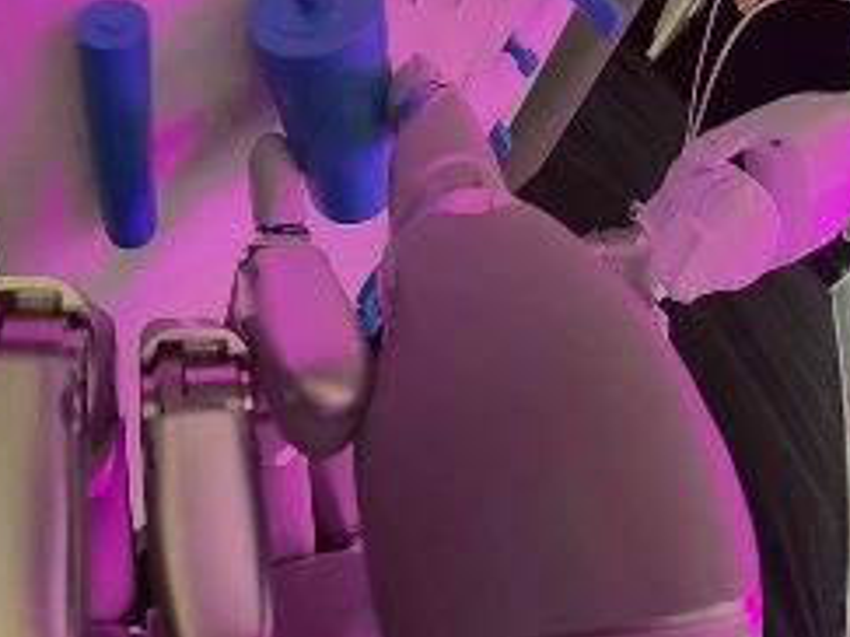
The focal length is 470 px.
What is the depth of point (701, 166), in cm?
33.2
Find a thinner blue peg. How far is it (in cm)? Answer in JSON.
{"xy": [117, 117], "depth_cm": 8.3}
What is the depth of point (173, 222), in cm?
13.9
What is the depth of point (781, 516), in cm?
115.5
